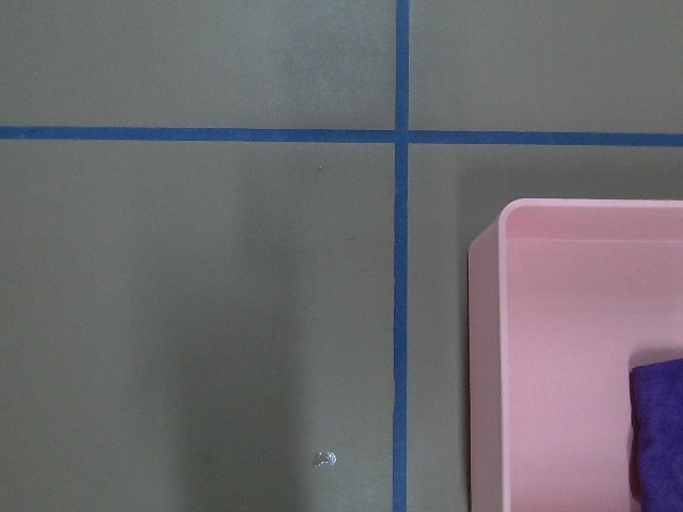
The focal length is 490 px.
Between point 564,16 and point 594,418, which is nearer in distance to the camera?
point 594,418

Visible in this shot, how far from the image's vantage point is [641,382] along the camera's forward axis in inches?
13.85

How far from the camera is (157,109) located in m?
0.379

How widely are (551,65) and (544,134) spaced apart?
0.182 feet

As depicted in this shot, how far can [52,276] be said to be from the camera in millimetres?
370

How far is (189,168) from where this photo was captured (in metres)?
0.376

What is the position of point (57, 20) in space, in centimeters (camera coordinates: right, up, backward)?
(-22.4, 18.3, -38.5)

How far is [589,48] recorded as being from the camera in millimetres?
382

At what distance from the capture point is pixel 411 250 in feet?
1.216

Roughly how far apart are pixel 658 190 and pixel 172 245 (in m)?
0.371

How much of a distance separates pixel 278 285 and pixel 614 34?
1.066 ft

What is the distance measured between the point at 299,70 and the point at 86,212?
195 millimetres

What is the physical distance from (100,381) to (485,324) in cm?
27.7

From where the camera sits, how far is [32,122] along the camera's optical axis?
14.93 inches

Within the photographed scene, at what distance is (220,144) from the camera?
1.237 ft

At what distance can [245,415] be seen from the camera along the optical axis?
1.185 feet

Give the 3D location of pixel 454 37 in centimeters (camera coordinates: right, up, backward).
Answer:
(8.6, 16.8, -38.3)

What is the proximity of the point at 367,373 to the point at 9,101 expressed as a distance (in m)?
0.346

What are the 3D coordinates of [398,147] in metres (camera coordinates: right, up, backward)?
(0.043, 0.082, -0.377)
